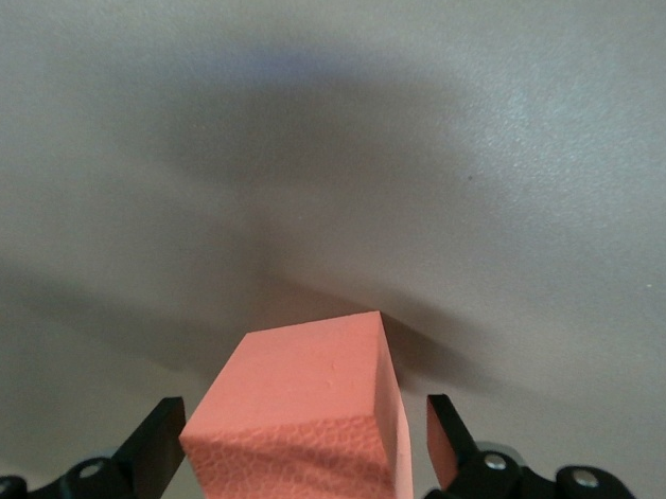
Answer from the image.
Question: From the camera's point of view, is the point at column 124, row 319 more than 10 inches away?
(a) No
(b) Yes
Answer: (a) No

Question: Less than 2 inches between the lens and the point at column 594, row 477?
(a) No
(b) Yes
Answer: (a) No

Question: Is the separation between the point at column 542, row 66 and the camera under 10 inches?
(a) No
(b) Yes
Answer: (b) Yes

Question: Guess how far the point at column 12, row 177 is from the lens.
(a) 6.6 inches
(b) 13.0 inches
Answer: (a) 6.6 inches

